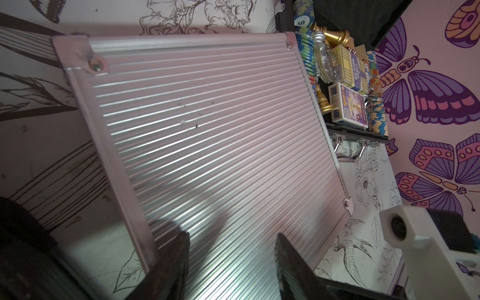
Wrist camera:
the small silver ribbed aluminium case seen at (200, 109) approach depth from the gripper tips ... 5 centimetres.
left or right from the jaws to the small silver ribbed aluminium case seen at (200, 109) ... Left.
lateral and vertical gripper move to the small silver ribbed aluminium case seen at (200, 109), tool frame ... 2 centimetres left and 6 centimetres up.
